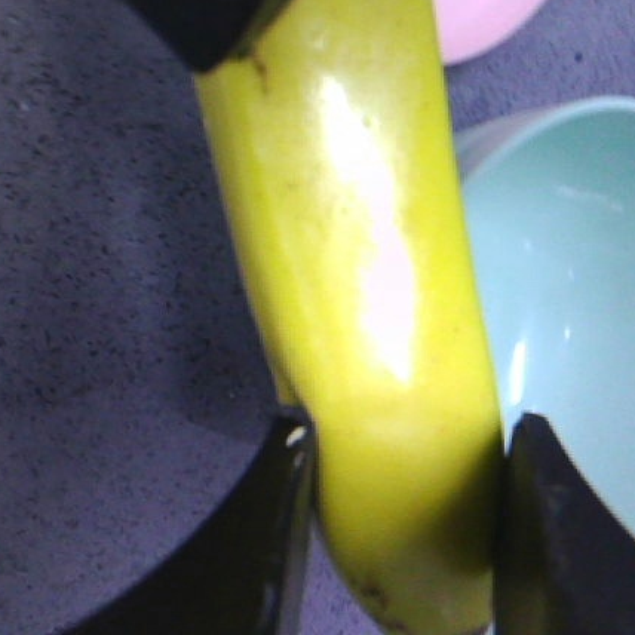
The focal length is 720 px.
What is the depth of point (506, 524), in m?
0.101
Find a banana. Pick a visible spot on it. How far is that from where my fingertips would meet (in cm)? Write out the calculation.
Where the fingertips would meet: pixel (394, 461), depth ≈ 11.7 cm
Banana: pixel (327, 122), depth ≈ 10.0 cm
Forward = object depth - fingertip depth = 10.0 - 11.7 = -1.7 cm
Right of the fingertips ≈ -0.9 cm
Down from the fingertips ≈ -5.1 cm
Distance = sqrt(forward^2 + right^2 + down^2) = sqrt((-1.7)^2 + (-0.9)^2 + (-5.1)^2) = 5.5 cm
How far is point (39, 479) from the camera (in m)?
0.237
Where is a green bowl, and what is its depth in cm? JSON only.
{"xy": [597, 204], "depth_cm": 31.6}
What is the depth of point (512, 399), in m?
0.351
